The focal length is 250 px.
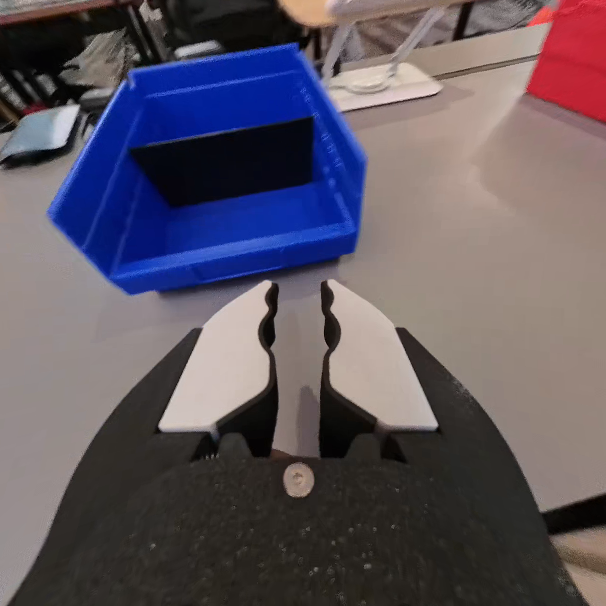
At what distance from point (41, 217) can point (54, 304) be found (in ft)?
0.57

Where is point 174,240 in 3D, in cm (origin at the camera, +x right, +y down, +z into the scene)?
(-14.6, -7.1, 28.8)

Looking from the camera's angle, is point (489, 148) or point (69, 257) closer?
point (69, 257)

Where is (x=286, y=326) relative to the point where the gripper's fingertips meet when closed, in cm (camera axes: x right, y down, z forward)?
(-1.3, 3.1, 7.9)

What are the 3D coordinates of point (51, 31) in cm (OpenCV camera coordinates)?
(-150.0, -162.1, 151.9)

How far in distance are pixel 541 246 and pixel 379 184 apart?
179 mm

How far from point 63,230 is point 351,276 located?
0.22m

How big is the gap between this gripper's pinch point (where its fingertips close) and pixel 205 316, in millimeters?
130

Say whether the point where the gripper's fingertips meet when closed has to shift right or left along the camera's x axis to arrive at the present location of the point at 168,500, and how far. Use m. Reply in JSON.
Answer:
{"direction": "left", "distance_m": 0.023}

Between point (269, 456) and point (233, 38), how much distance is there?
1.82 m

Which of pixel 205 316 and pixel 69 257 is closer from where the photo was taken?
pixel 205 316

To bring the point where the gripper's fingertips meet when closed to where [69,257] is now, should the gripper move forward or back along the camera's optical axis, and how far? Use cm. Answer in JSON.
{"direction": "forward", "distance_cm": 15.2}

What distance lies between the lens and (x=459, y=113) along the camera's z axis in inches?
15.66

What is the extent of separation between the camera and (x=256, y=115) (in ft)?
1.20

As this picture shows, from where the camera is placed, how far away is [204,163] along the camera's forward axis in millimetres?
280

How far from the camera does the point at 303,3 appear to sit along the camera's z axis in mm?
314

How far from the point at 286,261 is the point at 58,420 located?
217 mm

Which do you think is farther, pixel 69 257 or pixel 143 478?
pixel 69 257

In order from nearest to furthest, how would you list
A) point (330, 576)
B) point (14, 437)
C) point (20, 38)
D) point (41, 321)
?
point (330, 576), point (14, 437), point (41, 321), point (20, 38)

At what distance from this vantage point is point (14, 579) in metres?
0.15

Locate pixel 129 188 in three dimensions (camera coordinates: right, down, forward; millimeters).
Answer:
(-171, -113, 252)

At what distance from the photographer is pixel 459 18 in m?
2.11

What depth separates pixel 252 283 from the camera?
9.90 inches

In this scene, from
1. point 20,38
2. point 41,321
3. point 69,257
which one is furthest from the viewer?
point 20,38

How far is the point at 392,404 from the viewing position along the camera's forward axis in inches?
2.63

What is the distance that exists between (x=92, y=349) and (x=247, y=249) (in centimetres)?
16.8

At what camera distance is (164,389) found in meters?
0.07
